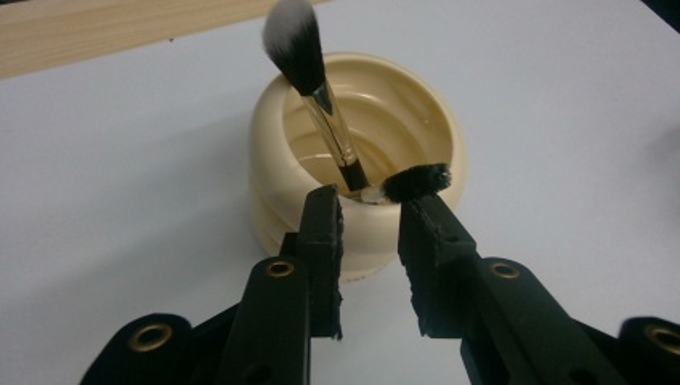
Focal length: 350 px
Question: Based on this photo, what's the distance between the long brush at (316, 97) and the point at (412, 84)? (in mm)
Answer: 55 mm

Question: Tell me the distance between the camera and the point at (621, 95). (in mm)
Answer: 372 mm

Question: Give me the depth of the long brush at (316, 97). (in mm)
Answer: 151 mm

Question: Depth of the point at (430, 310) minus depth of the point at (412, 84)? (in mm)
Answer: -98 mm

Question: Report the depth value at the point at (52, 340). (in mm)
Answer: 178 mm

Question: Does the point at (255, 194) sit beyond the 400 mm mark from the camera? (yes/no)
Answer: no

